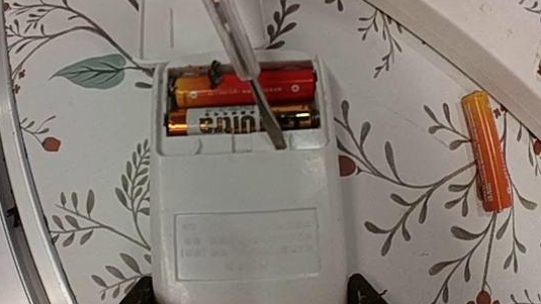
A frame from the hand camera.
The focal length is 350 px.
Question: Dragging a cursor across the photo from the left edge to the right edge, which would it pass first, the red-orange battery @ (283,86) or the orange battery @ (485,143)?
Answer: the red-orange battery

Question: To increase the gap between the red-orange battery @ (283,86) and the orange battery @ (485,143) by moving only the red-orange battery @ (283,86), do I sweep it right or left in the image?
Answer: left

